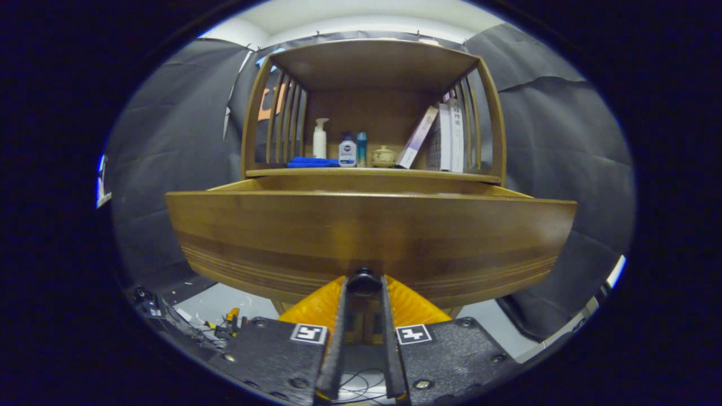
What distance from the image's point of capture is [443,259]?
0.479 feet

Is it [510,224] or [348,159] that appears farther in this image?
[348,159]

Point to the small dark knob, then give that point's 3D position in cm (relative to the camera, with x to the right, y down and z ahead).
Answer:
[364, 281], at (-0.1, 6.8, 13.0)

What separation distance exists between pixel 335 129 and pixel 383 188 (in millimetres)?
450

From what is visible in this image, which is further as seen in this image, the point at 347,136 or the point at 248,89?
the point at 248,89

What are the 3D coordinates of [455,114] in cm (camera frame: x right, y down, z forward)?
(26.8, -31.4, 43.0)

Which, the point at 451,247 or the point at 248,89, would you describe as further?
the point at 248,89

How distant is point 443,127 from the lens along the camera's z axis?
0.46 meters

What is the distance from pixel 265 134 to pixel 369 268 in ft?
3.72

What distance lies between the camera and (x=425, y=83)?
0.47m

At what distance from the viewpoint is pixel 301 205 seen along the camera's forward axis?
13.6cm

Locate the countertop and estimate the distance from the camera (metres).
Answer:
(371, 172), 0.317 metres

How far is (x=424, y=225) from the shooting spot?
13.9 centimetres

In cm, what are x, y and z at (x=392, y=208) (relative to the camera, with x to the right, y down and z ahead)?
(2.0, 0.3, 13.6)

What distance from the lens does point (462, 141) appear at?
44.7cm

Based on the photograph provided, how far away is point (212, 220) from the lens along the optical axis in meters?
0.14

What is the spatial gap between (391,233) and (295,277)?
10.5 cm

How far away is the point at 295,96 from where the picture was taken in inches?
19.90

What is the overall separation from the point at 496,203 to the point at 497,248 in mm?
57
